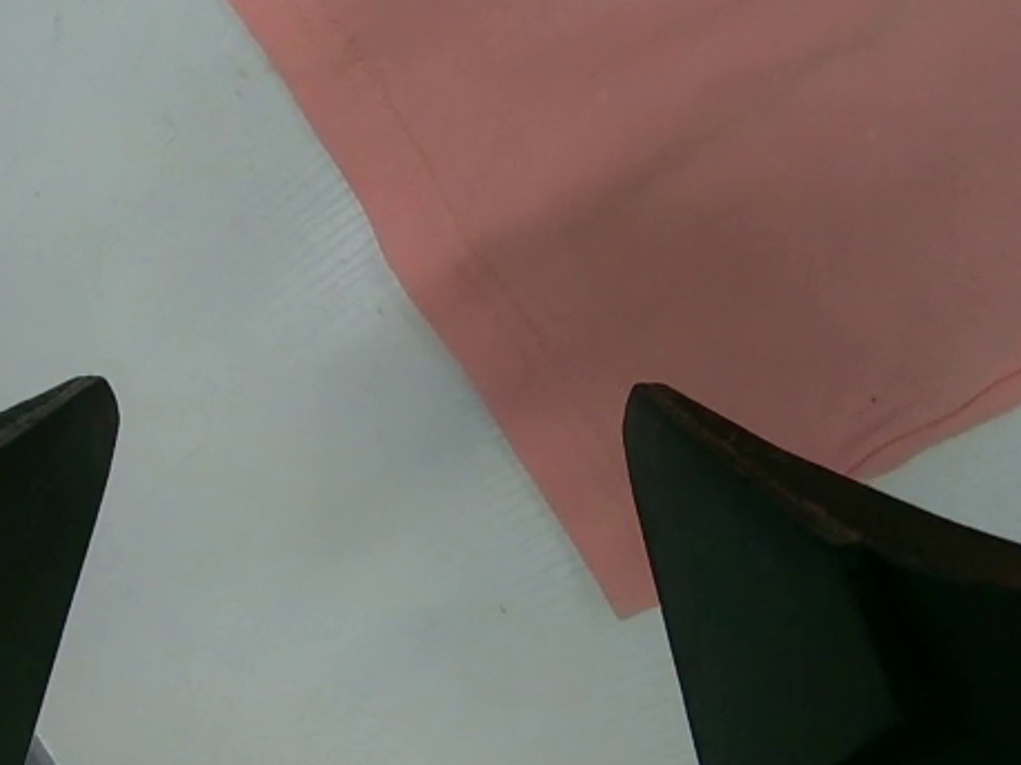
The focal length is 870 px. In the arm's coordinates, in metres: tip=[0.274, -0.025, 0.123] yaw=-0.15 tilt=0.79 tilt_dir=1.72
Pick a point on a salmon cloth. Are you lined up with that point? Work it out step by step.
Salmon cloth: at (704, 65)
Going straight down, the gripper lands at: (494, 309)
Error right in the picture ≈ 0.056 m
Error up in the picture ≈ 0.067 m
Picture right, in the arm's axes = (cos(yaw), sin(yaw)) = (cos(-0.15), sin(-0.15)) = (0.989, -0.149)
Picture up, in the arm's axes = (-sin(yaw), cos(yaw)) = (0.149, 0.989)
Move = error right × picture right + error up × picture up = 0.056 × (0.989, -0.149) + 0.067 × (0.149, 0.989) = (0.065, 0.058) m
Target = tip + move = (0.274, -0.025) + (0.065, 0.058) = (0.339, 0.033) m
Length of the move = √(0.065² + 0.058²) = 0.087 m
Lined up (within 0.02 m)? 0.087 ≥ 0.02, so no
